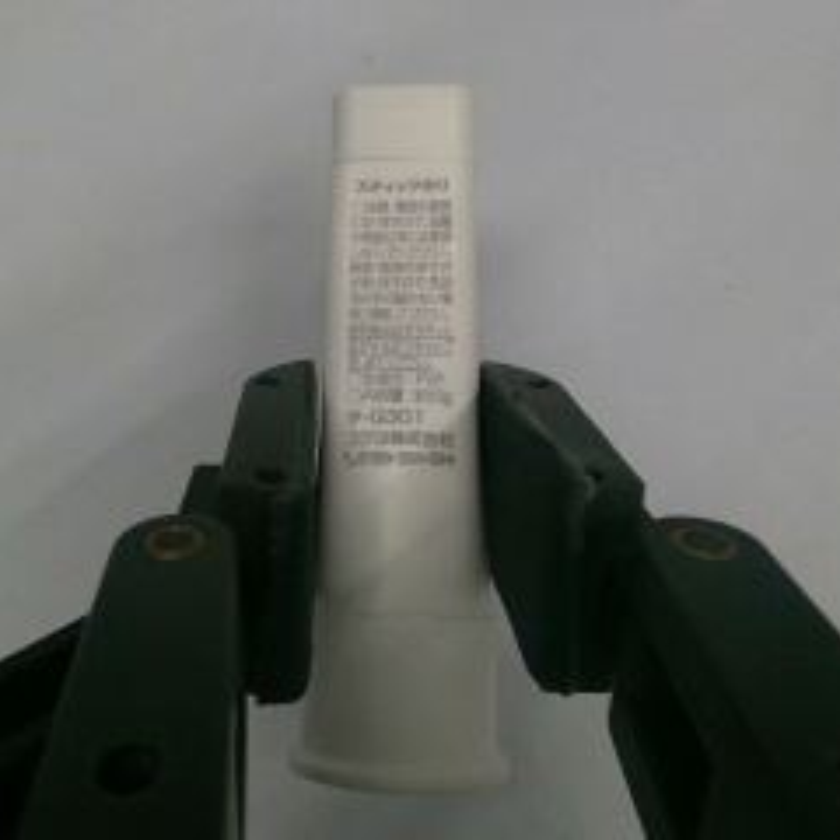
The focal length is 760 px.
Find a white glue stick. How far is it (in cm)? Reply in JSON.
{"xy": [400, 698], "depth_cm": 8.9}
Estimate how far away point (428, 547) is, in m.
0.09
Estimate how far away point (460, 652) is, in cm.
9.1
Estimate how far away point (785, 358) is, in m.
0.13
